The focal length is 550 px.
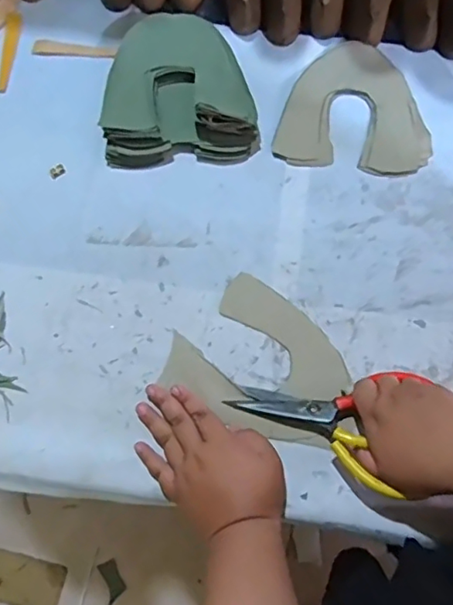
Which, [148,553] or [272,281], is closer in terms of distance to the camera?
[272,281]

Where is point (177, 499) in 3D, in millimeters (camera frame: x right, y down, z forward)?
(-45, 180, 502)

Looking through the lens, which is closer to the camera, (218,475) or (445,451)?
(445,451)

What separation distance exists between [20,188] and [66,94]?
0.13 m

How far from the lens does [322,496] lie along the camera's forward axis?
0.52m

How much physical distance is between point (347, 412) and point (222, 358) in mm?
135

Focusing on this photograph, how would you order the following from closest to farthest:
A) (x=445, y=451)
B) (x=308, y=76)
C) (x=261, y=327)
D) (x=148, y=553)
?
(x=445, y=451)
(x=261, y=327)
(x=308, y=76)
(x=148, y=553)

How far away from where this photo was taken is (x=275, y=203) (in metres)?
0.62

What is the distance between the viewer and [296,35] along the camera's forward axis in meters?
0.69

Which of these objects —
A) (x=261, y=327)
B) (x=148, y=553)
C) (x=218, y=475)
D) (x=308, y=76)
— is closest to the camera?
(x=218, y=475)

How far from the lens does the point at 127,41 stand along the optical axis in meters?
0.65

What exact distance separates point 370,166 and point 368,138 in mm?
37

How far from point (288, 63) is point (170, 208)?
24.0 cm

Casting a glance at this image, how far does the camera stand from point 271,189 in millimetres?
628

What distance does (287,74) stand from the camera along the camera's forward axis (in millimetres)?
664

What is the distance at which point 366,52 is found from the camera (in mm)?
670

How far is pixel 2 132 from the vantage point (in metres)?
0.65

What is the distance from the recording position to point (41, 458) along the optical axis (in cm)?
52.9

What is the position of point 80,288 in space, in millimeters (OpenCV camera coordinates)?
(-157, -15, 589)

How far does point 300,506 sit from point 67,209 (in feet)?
1.32

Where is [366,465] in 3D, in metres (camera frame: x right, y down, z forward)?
(0.126, 0.146, 0.493)

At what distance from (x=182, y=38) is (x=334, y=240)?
0.974 feet

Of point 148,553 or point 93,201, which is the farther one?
point 148,553
